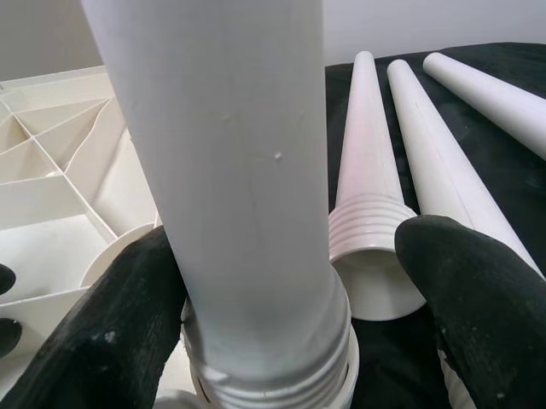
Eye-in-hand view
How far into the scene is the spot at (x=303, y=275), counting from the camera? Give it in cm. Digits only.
7.1
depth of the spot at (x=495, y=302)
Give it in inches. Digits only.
2.4
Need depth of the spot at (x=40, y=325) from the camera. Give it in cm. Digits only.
15.0
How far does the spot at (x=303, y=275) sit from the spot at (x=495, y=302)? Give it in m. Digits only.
0.035
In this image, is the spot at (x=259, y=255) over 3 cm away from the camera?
yep
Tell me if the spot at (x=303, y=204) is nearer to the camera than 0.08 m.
yep
